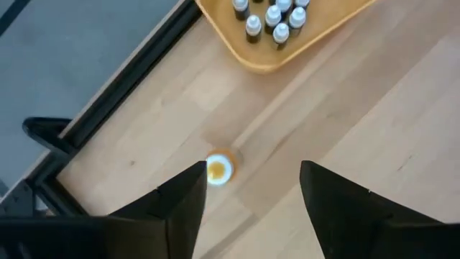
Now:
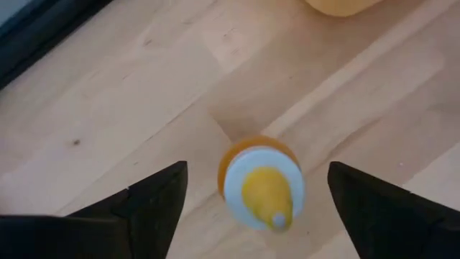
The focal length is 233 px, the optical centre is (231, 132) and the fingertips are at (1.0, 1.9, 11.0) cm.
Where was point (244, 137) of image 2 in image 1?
[222, 148]
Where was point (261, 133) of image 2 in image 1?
[232, 145]
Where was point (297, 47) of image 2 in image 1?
[245, 94]
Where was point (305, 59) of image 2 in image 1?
[250, 100]
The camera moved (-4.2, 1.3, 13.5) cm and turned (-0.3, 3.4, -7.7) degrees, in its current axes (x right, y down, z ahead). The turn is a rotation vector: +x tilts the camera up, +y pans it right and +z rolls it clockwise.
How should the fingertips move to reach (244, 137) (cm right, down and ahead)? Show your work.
Match in image 1: (222, 148)
Lens distortion: small
Corrected for the turn = (222, 148) rotated by (0.3, -3.4, 7.7) degrees = (206, 145)
Disparity in x = 206 − 244 = -38 px
Pixels from centre = 206 − 231 = -25 px
Depth = (focal length × move right − pixels from centre × move ahead) ÷ disparity = (233 × (-4.2) − (-25) × 13.5) ÷ (-38) = (-978.6 − (-337.5)) ÷ (-38) = -641.1 ÷ (-38) = 16.9 cm
Right of the camera = (x − centre x) × depth ÷ focal length = (244 − 231) × 16.9 ÷ 233 = 0.9 cm
Down from the camera = (y − centre y) × depth ÷ focal length = (137 − 132) × 16.9 ÷ 233 = 0.4 cm
From the fingertips = (right, down, depth) − fingertips = (0.9, 0.4, 16.9) − (1.0, 1.9, 11.0) = (-0.1, -1.5, 5.9) cm
Between the fingers? no
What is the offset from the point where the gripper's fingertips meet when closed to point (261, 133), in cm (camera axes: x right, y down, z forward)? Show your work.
Match in image 1: (232, 145)
Lens distortion: small
Corrected for the turn = (232, 145) rotated by (0.3, -3.4, 7.7) degrees = (217, 143)
Disparity in x = 217 − 261 = -44 px
Pixels from centre = 217 − 231 = -14 px
Depth = (focal length × move right − pixels from centre × move ahead) ÷ disparity = (233 × (-4.2) − (-14) × 13.5) ÷ (-44) = (-978.6 − (-189)) ÷ (-44) = -789.6 ÷ (-44) = 17.9 cm
Right of the camera = (x − centre x) × depth ÷ focal length = (261 − 231) × 17.9 ÷ 233 = 2.3 cm
Down from the camera = (y − centre y) × depth ÷ focal length = (133 − 132) × 17.9 ÷ 233 = 0.1 cm
From the fingertips = (right, down, depth) − fingertips = (2.3, 0.1, 17.9) − (1.0, 1.9, 11.0) = (1.3, -1.8, 6.9) cm
Between the fingers? no
